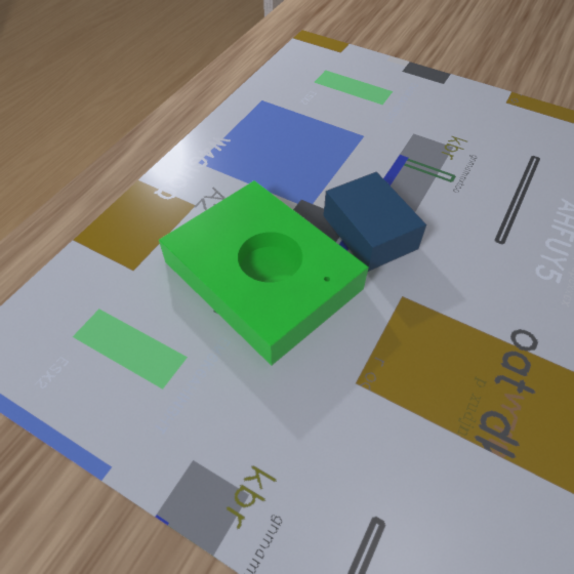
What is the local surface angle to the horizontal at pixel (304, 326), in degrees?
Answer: 89
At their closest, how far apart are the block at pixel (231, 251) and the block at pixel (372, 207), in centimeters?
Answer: 1.4
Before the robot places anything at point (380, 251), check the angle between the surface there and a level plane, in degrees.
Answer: 90
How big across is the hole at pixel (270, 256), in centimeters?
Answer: 4.6
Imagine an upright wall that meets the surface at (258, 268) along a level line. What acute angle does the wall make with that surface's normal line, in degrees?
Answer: 0
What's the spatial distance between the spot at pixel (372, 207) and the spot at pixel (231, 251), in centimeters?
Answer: 11.3
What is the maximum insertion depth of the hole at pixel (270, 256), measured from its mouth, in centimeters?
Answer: 1.6
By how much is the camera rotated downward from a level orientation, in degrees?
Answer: 54
